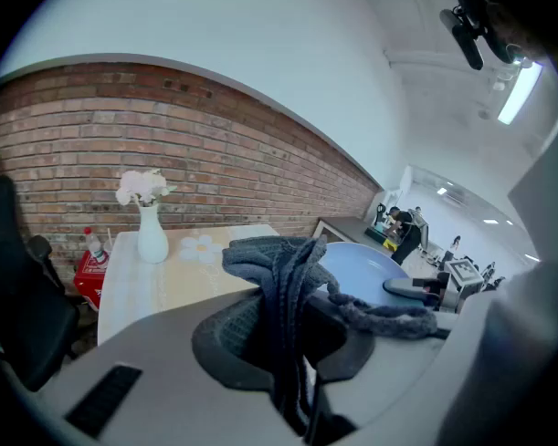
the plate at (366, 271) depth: 252 millimeters
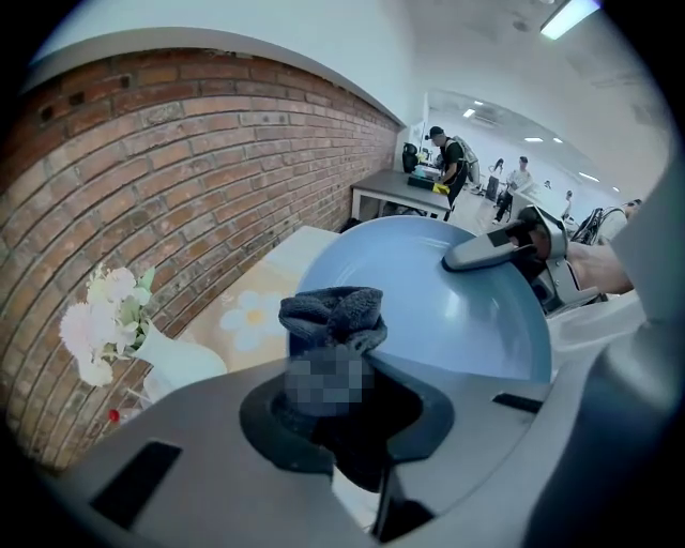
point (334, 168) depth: 1025 millimeters
